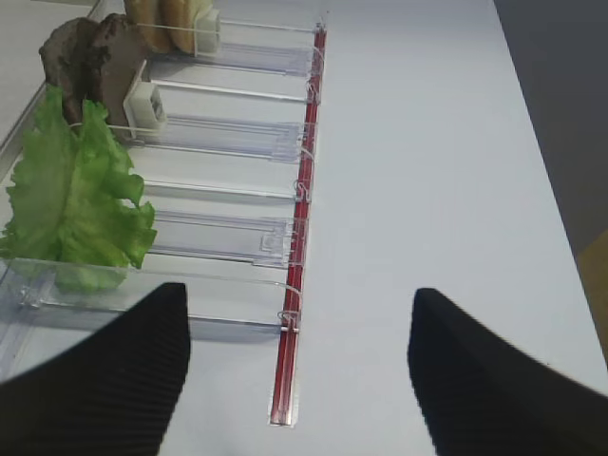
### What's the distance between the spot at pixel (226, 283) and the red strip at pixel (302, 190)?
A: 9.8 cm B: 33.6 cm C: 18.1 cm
A

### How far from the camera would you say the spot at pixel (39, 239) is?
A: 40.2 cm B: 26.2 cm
B

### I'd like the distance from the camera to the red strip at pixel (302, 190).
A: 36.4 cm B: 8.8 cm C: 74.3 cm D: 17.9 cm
A

